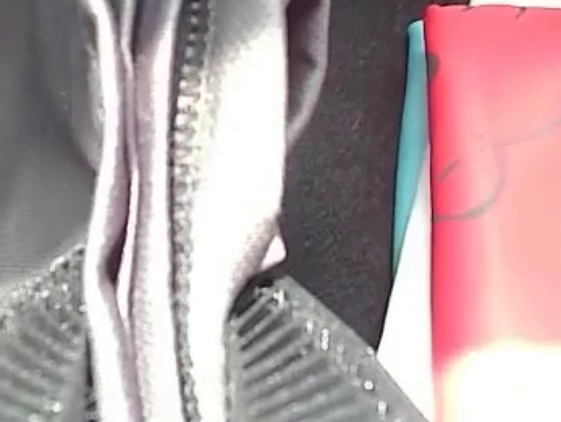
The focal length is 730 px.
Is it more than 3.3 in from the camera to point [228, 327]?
Yes.
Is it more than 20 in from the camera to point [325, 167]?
No.
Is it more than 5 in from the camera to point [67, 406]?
No.
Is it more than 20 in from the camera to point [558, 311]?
No.
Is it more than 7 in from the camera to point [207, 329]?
No.
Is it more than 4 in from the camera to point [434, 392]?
Yes.
